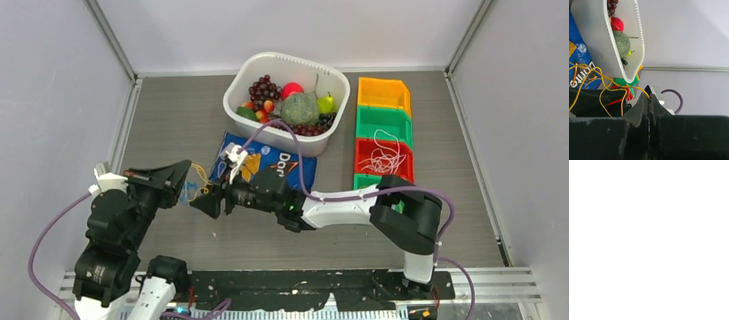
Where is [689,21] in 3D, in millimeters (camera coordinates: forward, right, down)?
(711, 224, -319)

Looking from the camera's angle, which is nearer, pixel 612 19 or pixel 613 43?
pixel 613 43

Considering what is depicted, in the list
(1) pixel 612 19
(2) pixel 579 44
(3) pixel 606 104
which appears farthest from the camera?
(1) pixel 612 19

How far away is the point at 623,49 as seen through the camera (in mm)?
530

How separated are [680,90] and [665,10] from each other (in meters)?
0.585

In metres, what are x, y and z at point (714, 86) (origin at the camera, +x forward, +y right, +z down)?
(0.977, 0.496, 0.049)

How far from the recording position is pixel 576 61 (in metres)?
0.416

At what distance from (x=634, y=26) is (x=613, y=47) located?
273 mm

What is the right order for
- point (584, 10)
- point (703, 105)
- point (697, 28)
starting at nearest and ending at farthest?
1. point (584, 10)
2. point (697, 28)
3. point (703, 105)

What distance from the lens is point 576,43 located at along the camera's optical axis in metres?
0.415

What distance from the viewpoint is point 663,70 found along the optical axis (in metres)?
1.139

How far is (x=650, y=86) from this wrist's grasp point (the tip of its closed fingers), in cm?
9.1

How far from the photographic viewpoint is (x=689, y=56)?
965mm

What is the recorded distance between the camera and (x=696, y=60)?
982mm

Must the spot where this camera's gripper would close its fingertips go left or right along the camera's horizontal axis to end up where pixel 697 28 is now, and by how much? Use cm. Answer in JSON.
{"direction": "right", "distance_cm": 28.0}

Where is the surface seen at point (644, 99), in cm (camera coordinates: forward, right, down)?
(12.0, -0.4, 1.8)

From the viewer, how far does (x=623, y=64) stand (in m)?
0.629

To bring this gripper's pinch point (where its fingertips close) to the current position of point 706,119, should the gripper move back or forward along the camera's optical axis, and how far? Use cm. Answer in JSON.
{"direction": "back", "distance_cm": 11.5}

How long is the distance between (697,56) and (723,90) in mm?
318

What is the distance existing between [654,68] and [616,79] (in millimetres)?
521

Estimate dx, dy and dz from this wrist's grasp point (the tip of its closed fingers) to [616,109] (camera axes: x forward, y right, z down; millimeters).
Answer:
(82, -56, 34)

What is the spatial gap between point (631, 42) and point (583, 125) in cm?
66.6

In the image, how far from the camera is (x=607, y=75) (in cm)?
52.7

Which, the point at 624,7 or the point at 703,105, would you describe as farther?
the point at 703,105

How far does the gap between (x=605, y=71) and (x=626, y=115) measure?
1.487ft

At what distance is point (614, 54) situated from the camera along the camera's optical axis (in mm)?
420

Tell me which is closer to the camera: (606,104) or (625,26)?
(606,104)
